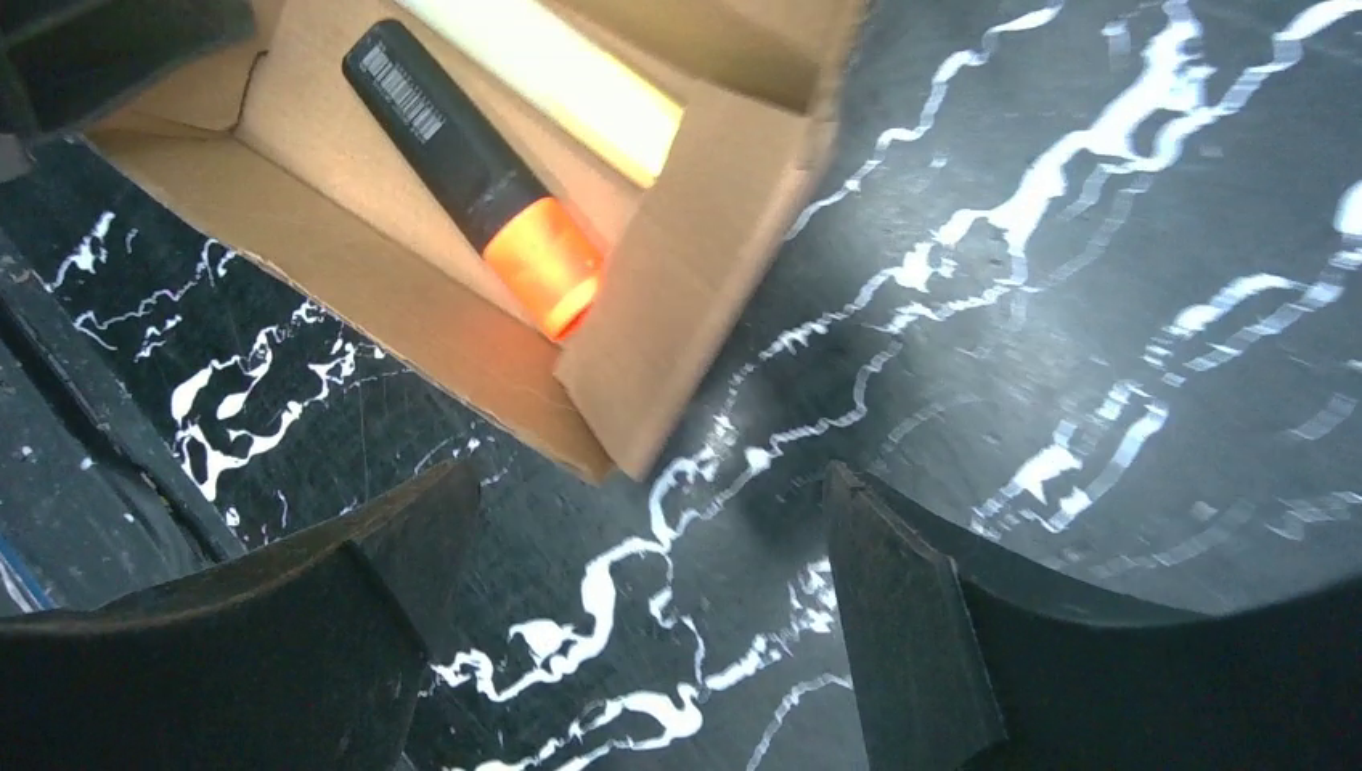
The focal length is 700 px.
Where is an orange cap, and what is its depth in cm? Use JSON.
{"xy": [542, 256], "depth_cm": 19.9}
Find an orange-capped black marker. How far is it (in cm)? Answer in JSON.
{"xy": [513, 220], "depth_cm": 19.8}
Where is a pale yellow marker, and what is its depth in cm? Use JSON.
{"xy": [513, 36], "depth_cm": 19.4}
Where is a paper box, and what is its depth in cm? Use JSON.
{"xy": [252, 143], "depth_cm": 22.4}
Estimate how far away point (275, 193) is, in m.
0.211
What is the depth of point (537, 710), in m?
0.240
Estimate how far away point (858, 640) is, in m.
0.121
